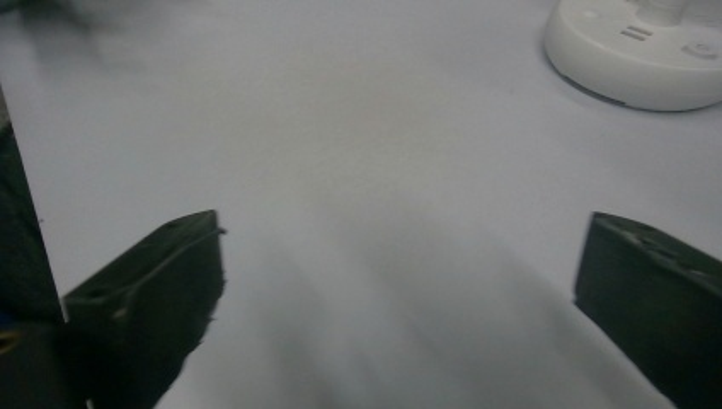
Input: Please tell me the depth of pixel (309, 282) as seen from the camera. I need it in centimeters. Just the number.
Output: 15
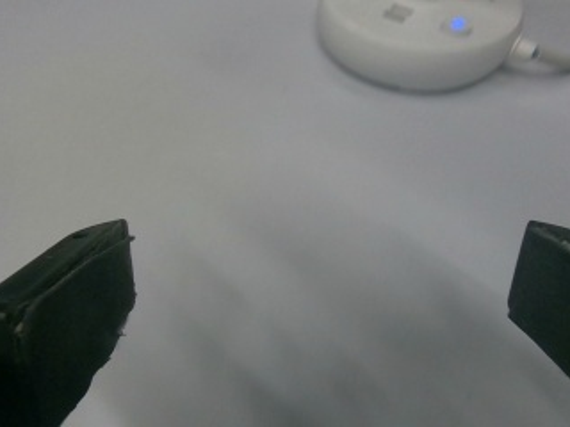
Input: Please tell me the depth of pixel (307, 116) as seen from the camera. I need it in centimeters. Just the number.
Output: 21
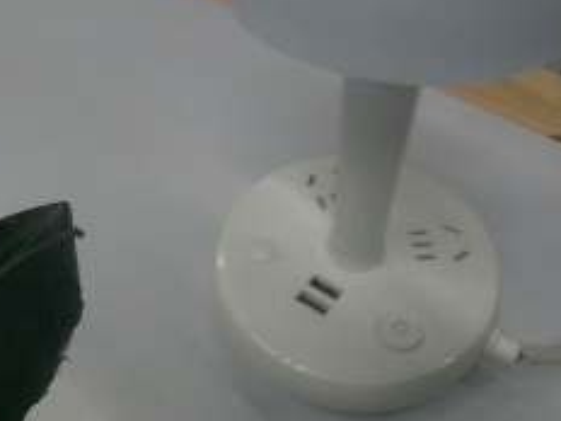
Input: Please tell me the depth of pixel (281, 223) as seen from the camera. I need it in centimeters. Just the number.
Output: 23
